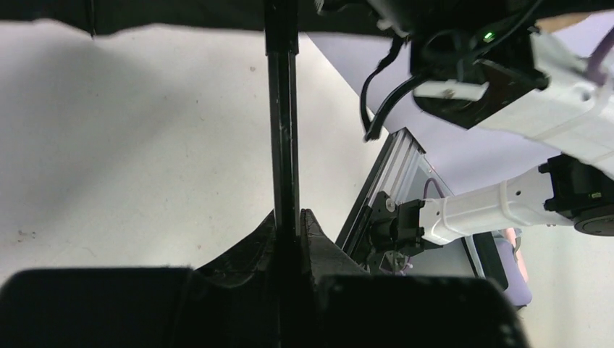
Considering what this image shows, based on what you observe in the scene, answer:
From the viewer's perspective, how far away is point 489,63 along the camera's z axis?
18.3 cm

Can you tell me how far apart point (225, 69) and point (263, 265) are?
514 millimetres

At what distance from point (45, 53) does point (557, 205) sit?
24.68 inches

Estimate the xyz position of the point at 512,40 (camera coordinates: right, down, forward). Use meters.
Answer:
(0.133, -0.088, 0.199)

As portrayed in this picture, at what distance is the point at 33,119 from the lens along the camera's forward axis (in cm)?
36.0

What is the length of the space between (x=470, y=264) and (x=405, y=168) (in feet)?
1.073

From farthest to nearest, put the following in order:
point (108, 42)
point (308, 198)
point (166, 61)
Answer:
point (308, 198) > point (166, 61) > point (108, 42)

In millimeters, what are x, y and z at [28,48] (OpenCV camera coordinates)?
(-335, -157, 375)

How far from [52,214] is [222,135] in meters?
0.239

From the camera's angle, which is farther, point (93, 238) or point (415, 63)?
point (93, 238)

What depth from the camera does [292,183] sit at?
0.350ft

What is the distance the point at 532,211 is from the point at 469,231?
0.330 ft

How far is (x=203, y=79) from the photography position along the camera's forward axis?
19.80 inches

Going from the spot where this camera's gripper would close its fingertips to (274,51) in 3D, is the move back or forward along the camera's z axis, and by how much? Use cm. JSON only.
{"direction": "back", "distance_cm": 5.0}

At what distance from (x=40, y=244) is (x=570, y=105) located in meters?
0.501

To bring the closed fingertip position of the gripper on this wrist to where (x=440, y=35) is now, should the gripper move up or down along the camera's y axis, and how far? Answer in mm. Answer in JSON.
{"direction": "up", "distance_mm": 97}

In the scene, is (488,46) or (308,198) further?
(308,198)

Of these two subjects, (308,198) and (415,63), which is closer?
(415,63)

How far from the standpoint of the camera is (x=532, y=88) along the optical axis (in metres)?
0.197

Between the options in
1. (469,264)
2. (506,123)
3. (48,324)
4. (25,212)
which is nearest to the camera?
(48,324)

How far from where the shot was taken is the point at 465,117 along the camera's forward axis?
21.3 centimetres

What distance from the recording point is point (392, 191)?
71.0 cm

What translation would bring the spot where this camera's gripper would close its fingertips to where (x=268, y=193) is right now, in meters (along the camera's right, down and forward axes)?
(-0.056, 0.009, 0.370)

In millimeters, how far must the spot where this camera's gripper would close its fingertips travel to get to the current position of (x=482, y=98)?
148

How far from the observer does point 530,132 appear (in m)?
0.235

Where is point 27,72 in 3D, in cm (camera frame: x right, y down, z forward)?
(-33.0, -12.6, 36.8)

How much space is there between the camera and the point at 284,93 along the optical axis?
10.0 cm
